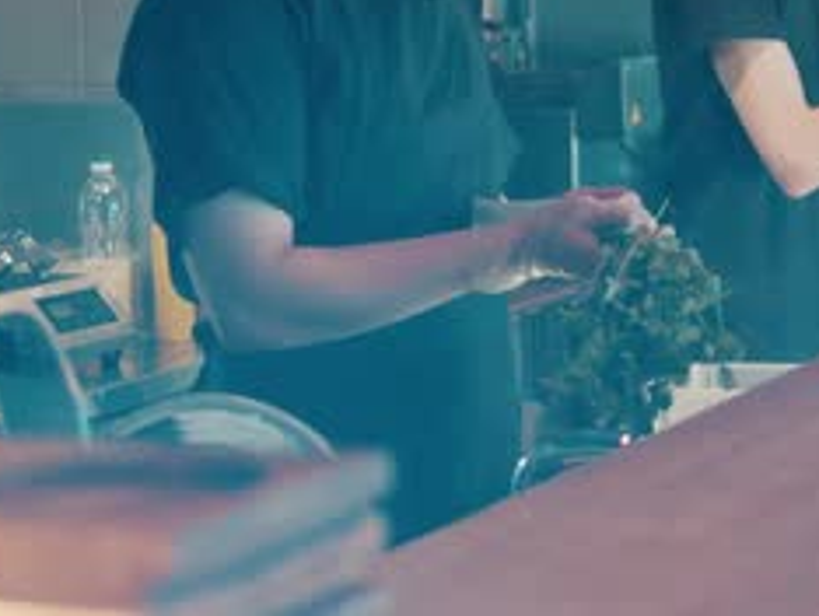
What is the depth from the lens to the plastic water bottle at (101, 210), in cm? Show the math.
Edge pixels: (104, 159), (104, 259)
Physical size across the line of sight ≈ 18.8 cm
Apparent size = 259 − 159 = 100 px
Focal length ≈ 2390 px
Depth = focal length × physical size / apparent size = 2390 × 18.8 / 100 = 449.3 cm
